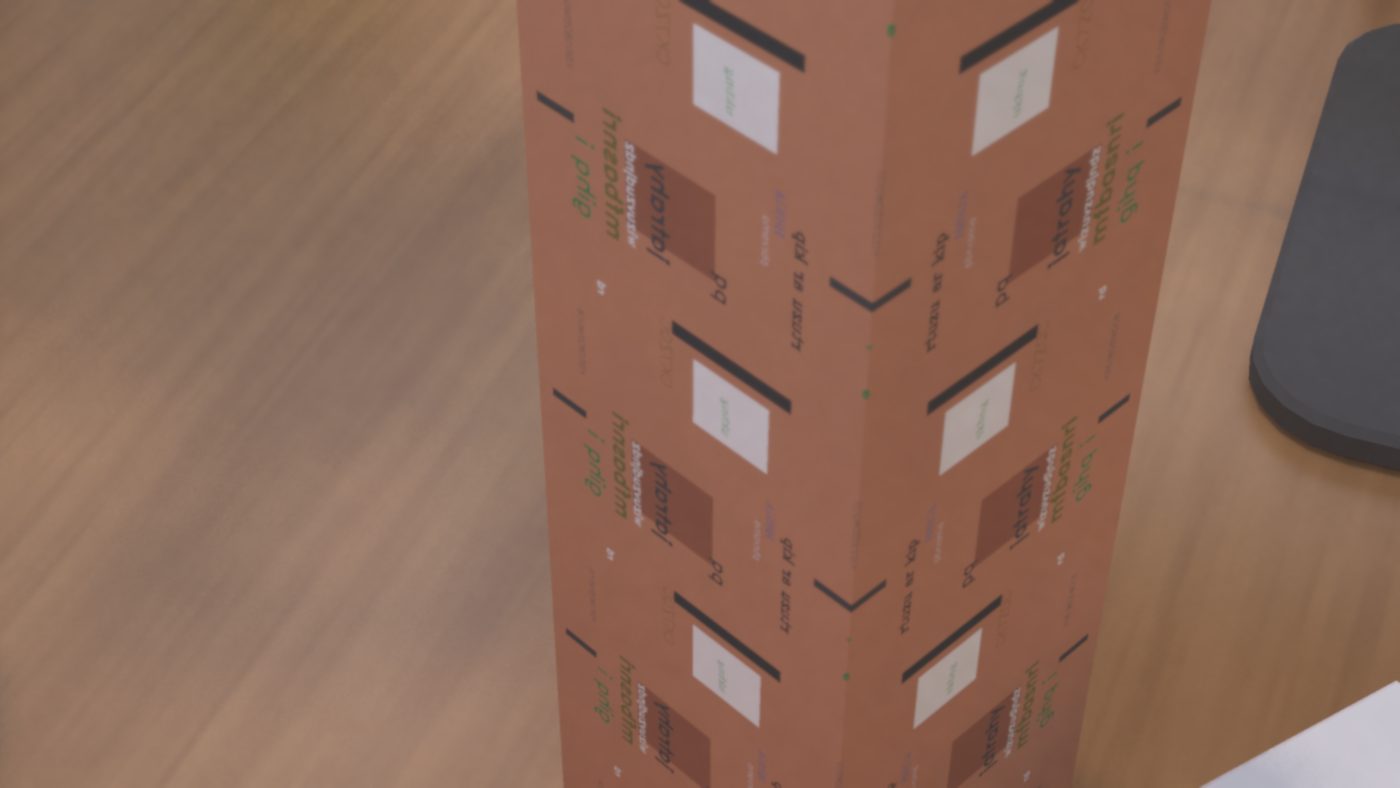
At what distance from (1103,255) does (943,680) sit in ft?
0.256

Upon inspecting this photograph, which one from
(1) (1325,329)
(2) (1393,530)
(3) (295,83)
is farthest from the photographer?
(3) (295,83)

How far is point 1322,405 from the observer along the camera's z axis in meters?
0.515

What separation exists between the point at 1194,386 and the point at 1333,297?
4.1cm

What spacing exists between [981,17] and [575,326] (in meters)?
0.098

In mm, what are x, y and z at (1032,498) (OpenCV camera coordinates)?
(52, 16, 365)

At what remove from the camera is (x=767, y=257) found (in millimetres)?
312

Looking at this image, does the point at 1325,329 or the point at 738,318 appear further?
the point at 1325,329

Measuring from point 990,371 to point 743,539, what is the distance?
4.7cm

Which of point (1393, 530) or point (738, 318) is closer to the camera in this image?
point (738, 318)

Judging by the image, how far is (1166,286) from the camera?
56.0 cm

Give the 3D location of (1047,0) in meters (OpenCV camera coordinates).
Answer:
(0.044, -0.049, 0.293)

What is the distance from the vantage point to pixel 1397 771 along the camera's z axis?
0.395m

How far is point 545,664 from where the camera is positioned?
47.2 cm

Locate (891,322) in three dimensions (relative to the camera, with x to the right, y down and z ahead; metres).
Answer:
(0.025, -0.009, 0.305)

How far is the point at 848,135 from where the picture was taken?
0.286 metres

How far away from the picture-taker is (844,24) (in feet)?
0.908

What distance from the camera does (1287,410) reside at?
0.517m

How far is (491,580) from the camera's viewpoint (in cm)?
48.9

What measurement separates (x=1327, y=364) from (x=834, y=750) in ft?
0.693

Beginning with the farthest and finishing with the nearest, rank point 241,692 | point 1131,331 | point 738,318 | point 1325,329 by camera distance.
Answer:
point 1325,329, point 241,692, point 1131,331, point 738,318
